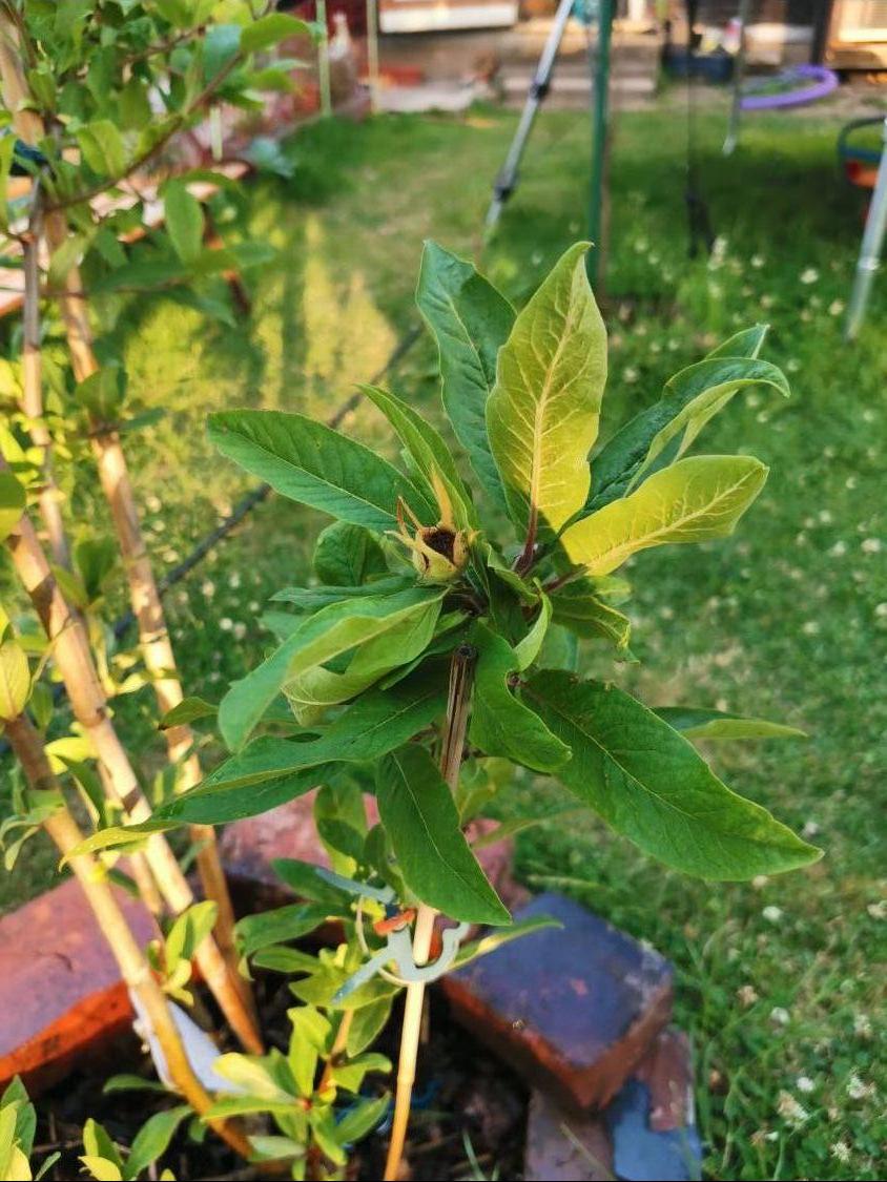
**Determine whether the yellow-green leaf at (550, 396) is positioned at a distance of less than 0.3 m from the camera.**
no

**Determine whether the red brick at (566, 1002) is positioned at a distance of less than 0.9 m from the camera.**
no

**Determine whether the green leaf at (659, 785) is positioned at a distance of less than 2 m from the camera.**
yes

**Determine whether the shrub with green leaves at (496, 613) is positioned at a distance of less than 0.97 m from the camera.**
yes

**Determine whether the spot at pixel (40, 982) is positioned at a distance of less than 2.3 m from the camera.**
yes

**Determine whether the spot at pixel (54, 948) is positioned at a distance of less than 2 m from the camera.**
yes

